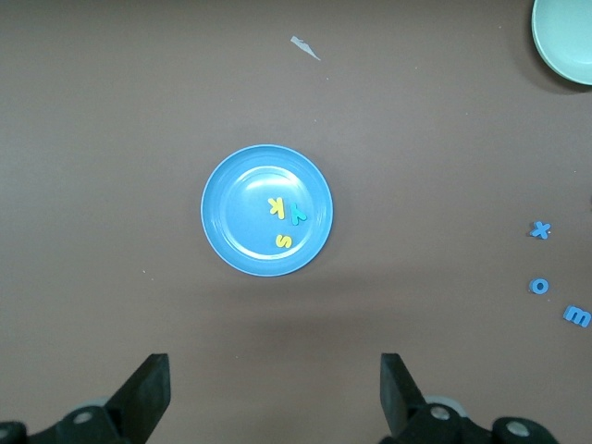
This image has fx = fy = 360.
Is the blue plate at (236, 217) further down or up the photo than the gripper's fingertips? up
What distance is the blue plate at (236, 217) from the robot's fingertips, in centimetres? 40.4 centimeters
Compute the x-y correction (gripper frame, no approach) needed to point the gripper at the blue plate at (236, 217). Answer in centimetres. left 8.6 centimeters and up 4.1 centimeters
